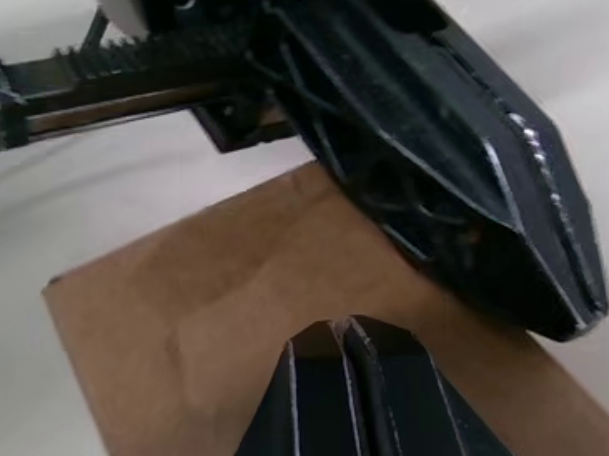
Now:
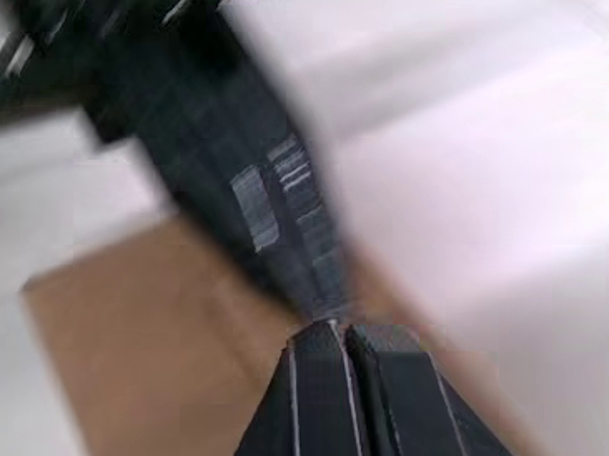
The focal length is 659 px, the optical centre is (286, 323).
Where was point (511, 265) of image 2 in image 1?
hidden
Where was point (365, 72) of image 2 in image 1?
hidden
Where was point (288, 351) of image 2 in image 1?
on the gripper
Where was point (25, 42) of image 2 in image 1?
moved
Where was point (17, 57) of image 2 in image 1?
moved
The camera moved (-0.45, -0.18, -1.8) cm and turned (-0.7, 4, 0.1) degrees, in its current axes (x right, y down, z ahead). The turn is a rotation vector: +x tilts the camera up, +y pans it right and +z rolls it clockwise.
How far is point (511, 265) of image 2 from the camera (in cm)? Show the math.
Match in image 1: hidden, so can't triangulate
Estimated depth: about 20.2 cm
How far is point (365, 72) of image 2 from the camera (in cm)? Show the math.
Match in image 1: hidden, so can't triangulate
Estimated depth: about 26.1 cm
